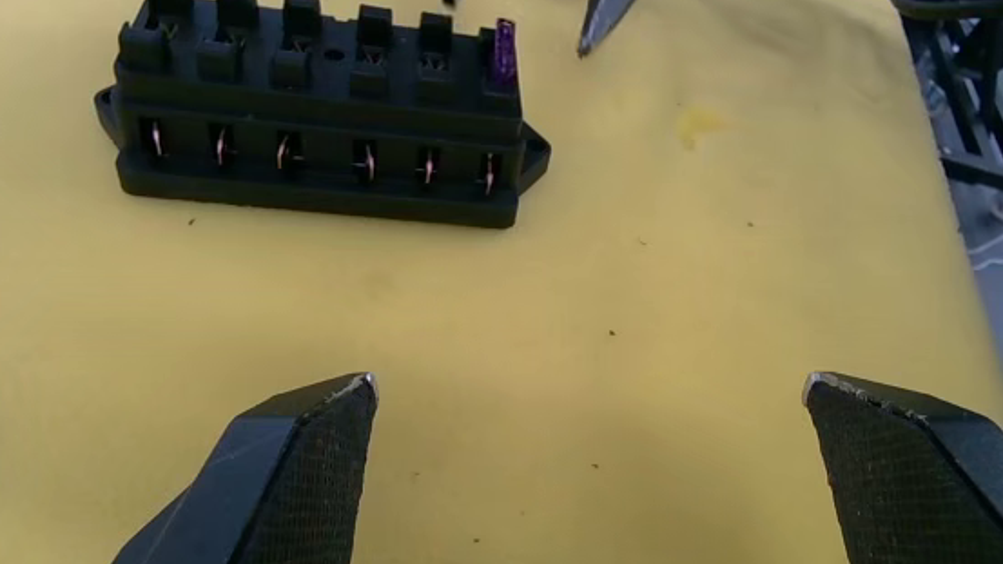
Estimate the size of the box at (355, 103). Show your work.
True span ≈ 8.5 cm
Opposite edges: (115, 80), (523, 119)
Span in the image = √((523 − 115)² + (119 − 80)²) = 410 px
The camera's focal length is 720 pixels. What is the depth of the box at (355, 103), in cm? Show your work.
Distance = focal length × true span ÷ span in the image = 720 × 8.5 ÷ 410 = 14.9 cm
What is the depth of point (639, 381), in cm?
14.9
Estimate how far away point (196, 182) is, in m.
0.155
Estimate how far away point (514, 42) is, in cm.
16.8
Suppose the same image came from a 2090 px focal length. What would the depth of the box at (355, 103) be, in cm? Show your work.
Distance = focal length × true span ÷ span in the image = 2090 × 8.5 ÷ 410 = 43.3 cm
